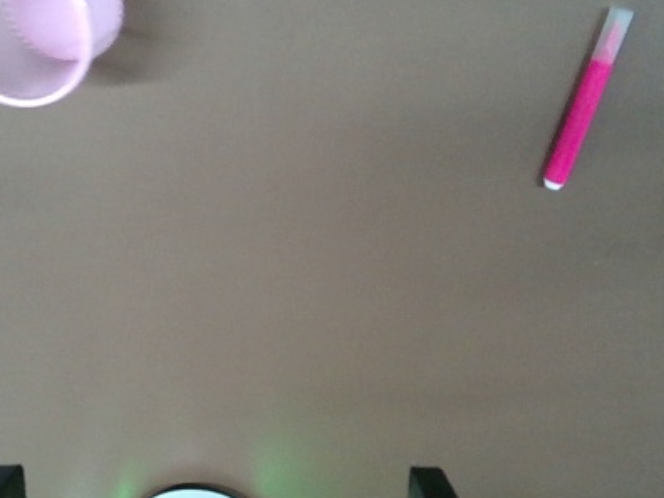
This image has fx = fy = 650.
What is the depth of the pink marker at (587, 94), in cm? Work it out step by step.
Actual size ≈ 13.2 cm
Endpoints: (550, 189), (623, 8)
Size in the image = √((623 − 550)² + (189 − 8)²) = 195 px
Depth = focal length × actual size / size in the image = 650 × 13.2 / 195 = 44.0 cm
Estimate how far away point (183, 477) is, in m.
0.677
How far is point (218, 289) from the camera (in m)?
0.563
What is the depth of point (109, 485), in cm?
68.7
